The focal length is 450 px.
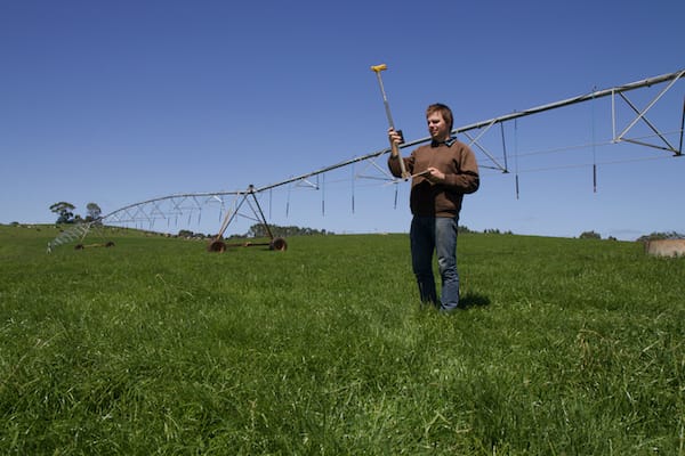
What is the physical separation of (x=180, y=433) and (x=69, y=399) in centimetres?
88

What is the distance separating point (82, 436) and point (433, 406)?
177 cm

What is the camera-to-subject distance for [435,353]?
3254mm

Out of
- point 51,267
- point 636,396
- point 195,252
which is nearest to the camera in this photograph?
point 636,396

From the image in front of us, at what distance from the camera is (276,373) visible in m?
2.94

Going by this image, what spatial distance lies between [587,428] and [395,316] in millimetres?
2568

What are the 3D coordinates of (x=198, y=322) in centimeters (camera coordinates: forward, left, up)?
(424, 135, -88)

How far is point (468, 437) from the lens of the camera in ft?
7.09

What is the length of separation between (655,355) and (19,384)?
3963 millimetres

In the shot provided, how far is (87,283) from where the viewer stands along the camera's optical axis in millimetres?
7746

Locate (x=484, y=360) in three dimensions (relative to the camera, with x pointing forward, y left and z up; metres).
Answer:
(3.20, -1.00, -0.94)

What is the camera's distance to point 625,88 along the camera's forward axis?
12.8 m

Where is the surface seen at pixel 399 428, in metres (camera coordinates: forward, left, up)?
(2.20, -0.27, -0.97)

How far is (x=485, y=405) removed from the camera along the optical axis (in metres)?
2.44

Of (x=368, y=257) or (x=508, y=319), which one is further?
(x=368, y=257)

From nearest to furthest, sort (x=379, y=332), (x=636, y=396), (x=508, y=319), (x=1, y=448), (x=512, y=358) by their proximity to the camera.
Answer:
(x=1, y=448) → (x=636, y=396) → (x=512, y=358) → (x=379, y=332) → (x=508, y=319)

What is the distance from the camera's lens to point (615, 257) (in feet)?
39.1

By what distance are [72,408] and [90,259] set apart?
1414 centimetres

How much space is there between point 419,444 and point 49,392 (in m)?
2.13

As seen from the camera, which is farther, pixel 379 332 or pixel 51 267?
pixel 51 267

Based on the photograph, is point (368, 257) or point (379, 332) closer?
point (379, 332)

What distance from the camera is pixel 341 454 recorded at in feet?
6.40

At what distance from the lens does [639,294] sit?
19.5 ft
